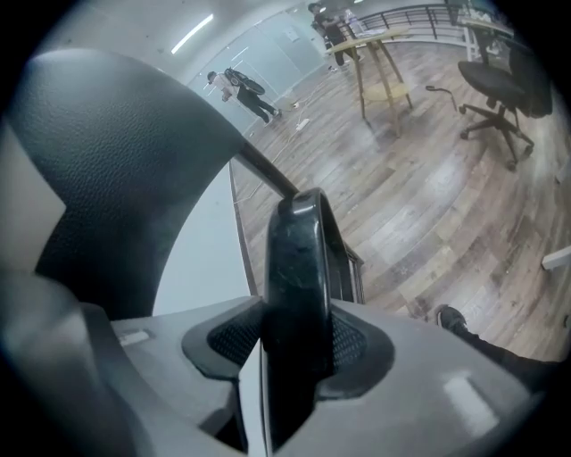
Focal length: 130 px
Along the camera's viewing axis, the surface at (341, 144) is 105.3 cm out.
The camera sees the surface at (376, 277) at a depth of 60.7 cm.
Comparing the surface at (265, 146) and the surface at (241, 265), the smaller distance from the camera belongs to the surface at (241, 265).
Taking depth into account, the surface at (376, 277) and the surface at (285, 143) are 186.8 cm apart.
The z-distance from the camera to the surface at (174, 295) is 57.2 cm.
Between the surface at (285, 143) and the surface at (400, 240), the object deeper in the scene is the surface at (285, 143).
